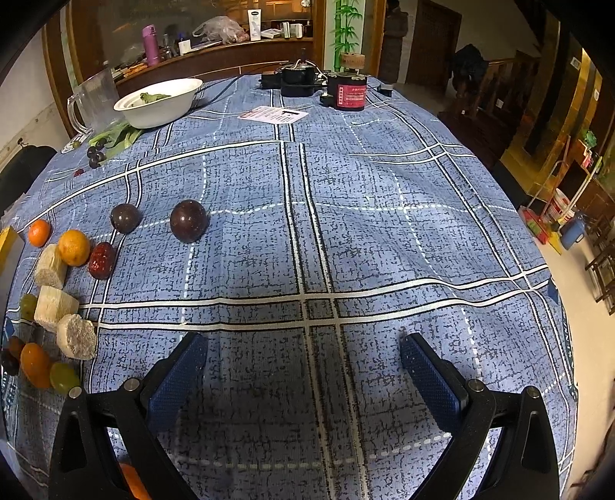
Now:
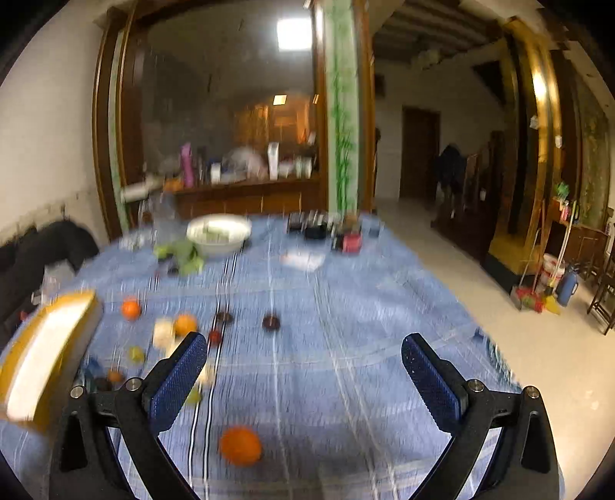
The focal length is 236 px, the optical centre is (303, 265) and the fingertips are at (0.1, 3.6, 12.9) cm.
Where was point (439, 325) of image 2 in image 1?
[502, 251]
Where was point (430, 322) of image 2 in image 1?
[489, 240]
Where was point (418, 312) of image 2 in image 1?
[468, 214]
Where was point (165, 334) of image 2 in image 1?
[43, 268]
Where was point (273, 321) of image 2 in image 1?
[189, 209]
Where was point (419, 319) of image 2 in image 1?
[470, 229]
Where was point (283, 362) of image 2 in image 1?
[201, 301]
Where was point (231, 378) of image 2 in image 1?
[115, 339]
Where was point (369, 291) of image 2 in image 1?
[381, 164]
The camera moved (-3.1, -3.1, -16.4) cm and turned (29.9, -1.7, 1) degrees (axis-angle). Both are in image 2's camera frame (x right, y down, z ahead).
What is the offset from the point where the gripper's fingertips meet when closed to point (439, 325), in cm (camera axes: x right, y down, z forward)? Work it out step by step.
In image 1: (502, 251)
Lens distortion: too large to triangulate
Depth ~ 28.7 cm
Right of the camera ~ 19.2 cm
Down from the camera ~ 8.6 cm
From the fingertips = (right, down, depth) - fingertips = (19.2, 8.6, 28.7) - (0.1, 3.6, 12.9) = (19.1, 5.0, 15.8) cm
Is that point where the fingertips would close? no
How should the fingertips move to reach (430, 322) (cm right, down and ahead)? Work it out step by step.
In image 1: (489, 240)
Lens distortion: too large to triangulate
Depth ~ 29.6 cm
Right of the camera ~ 18.1 cm
Down from the camera ~ 8.2 cm
From the fingertips = (right, down, depth) - fingertips = (18.1, 8.2, 29.6) - (0.1, 3.6, 12.9) = (18.0, 4.6, 16.7) cm
Is that point where the fingertips would close? no
